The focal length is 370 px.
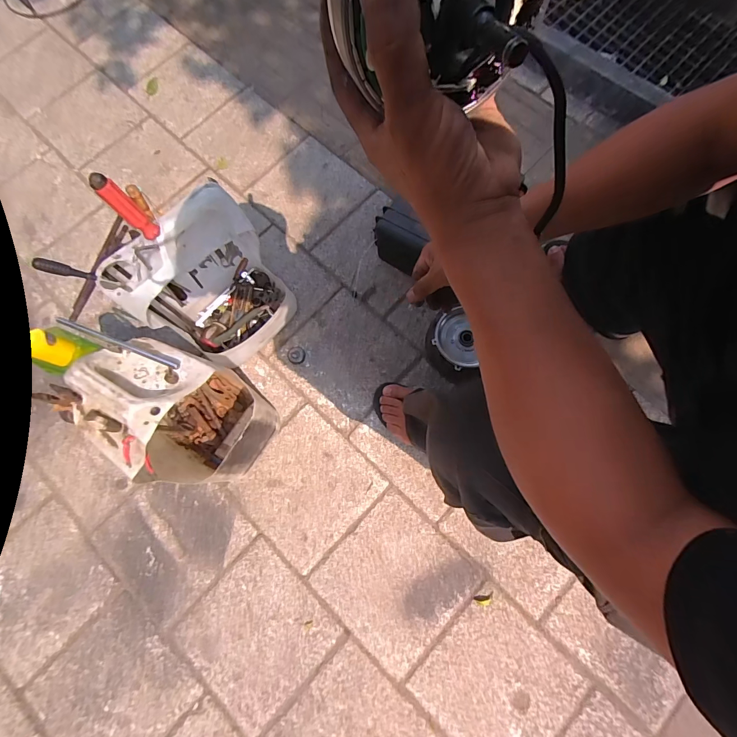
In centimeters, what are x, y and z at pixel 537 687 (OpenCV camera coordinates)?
(30.3, 57.4, 66.6)

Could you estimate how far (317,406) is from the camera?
0.796m

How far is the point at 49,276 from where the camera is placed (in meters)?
0.849

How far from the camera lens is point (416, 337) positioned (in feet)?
2.773

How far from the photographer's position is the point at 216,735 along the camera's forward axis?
65.4 centimetres

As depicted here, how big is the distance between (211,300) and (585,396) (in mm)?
787

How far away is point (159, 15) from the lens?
101.8 cm

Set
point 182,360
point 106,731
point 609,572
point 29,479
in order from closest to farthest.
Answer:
point 609,572
point 182,360
point 106,731
point 29,479

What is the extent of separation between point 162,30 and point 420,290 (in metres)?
1.127

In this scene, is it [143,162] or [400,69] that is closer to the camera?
[400,69]

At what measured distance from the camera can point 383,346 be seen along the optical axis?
0.830 m

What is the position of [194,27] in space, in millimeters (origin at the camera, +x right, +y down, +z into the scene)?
(-473, -928, 1007)

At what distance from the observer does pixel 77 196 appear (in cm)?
92.4

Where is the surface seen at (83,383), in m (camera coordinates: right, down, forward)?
(-0.362, 0.020, 0.470)

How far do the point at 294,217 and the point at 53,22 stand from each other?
896 mm

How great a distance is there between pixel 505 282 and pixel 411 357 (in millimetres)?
585

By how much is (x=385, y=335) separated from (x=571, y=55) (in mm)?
870

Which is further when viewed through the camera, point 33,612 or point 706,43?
point 706,43

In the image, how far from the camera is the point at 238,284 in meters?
0.821

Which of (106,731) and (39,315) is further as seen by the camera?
(39,315)

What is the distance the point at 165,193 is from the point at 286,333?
476 millimetres

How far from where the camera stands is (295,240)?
0.884 m

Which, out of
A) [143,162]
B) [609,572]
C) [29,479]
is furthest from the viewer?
[143,162]
